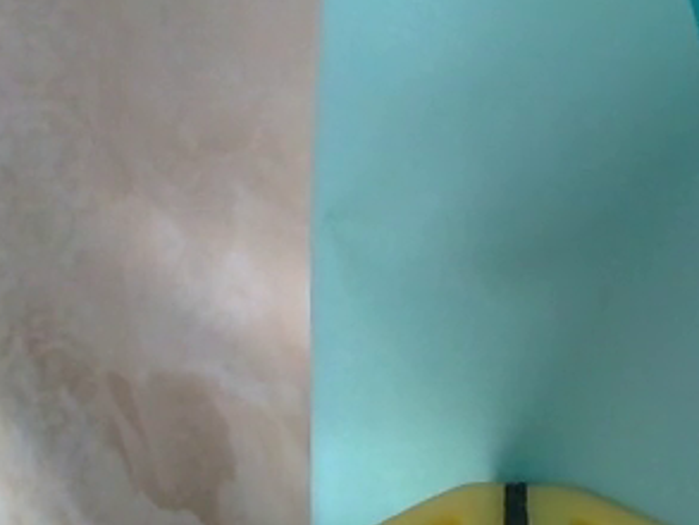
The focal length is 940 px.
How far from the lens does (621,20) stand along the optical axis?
2.87 inches

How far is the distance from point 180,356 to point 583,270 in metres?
0.084

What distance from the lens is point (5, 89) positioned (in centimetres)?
18.5

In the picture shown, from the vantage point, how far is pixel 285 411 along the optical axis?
13.0 centimetres

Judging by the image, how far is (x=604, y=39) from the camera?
0.245ft

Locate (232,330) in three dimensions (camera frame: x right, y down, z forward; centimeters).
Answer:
(-1.6, 0.9, 13.7)

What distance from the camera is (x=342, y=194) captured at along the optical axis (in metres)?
0.107

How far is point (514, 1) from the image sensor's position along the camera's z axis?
0.081 meters

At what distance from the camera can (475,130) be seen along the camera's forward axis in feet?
0.289

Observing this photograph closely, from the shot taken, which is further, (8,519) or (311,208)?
(8,519)

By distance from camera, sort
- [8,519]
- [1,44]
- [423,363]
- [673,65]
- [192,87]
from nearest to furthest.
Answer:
[673,65] → [423,363] → [192,87] → [1,44] → [8,519]

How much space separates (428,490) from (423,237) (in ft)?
0.091

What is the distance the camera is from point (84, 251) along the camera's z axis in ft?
0.562

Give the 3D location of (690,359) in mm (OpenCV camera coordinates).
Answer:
(28, 8, 75)

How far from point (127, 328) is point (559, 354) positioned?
0.313 feet

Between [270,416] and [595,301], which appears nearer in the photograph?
[595,301]

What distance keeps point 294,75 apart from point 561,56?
0.043 metres

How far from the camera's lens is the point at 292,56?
11.3cm

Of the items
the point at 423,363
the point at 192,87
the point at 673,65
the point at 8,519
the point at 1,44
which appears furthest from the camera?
the point at 8,519

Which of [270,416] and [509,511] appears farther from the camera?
[270,416]

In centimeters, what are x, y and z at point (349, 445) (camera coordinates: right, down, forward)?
(0.0, 2.1, 11.5)

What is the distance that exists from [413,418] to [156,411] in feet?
0.228

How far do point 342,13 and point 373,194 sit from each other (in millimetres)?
20
